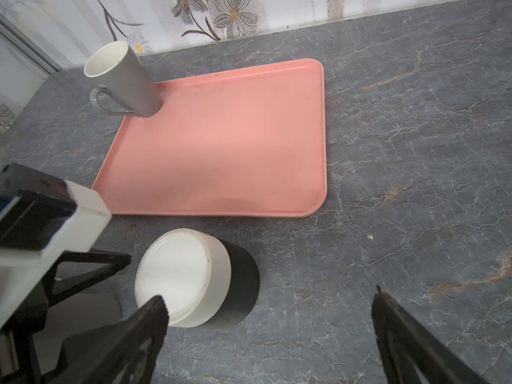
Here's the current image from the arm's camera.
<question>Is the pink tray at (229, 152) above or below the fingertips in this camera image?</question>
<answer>Above</answer>
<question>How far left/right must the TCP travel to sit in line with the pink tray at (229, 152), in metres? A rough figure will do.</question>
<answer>Left 0.06 m</answer>
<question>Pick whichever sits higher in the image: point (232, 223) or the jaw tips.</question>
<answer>Point (232, 223)</answer>
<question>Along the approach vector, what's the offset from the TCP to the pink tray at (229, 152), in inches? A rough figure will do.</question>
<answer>10 in</answer>
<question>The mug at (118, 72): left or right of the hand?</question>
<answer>Left</answer>
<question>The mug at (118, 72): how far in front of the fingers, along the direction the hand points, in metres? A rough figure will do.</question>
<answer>0.31 m</answer>
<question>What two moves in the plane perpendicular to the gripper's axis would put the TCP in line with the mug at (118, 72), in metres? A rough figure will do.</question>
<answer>Left 0.23 m, up 0.08 m</answer>
